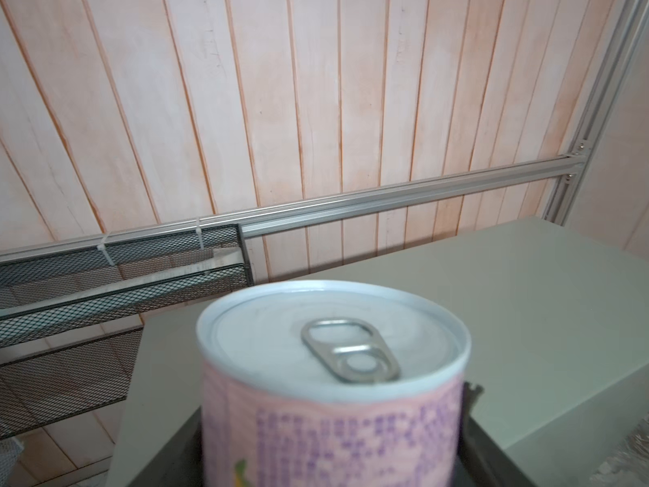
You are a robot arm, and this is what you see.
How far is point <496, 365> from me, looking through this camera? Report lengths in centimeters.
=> 20 centimeters
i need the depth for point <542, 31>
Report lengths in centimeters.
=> 47 centimeters
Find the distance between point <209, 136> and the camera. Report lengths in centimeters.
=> 36 centimeters
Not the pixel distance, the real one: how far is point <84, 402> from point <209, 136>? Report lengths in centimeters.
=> 45 centimeters
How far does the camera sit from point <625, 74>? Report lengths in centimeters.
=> 52 centimeters
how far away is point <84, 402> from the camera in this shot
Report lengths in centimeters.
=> 44 centimeters
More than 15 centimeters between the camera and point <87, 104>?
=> Yes
